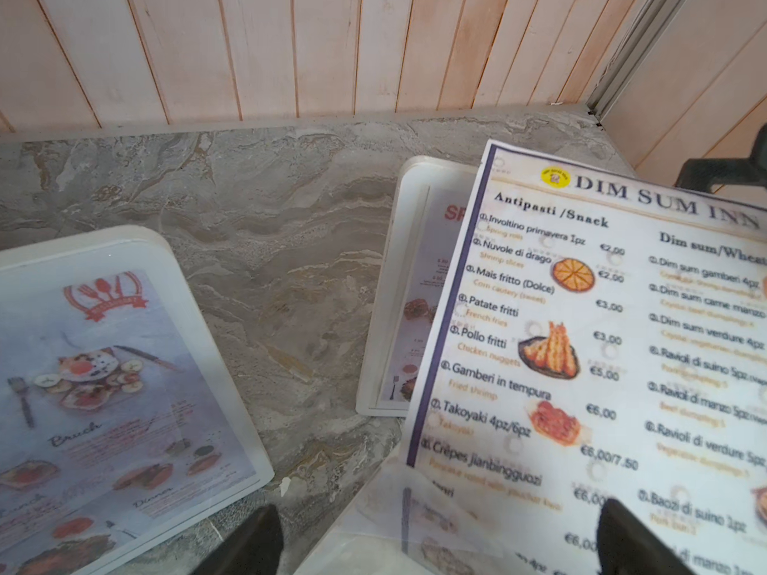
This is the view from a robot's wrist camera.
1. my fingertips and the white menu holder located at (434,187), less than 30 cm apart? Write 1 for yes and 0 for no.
1
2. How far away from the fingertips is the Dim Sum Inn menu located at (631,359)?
90 mm
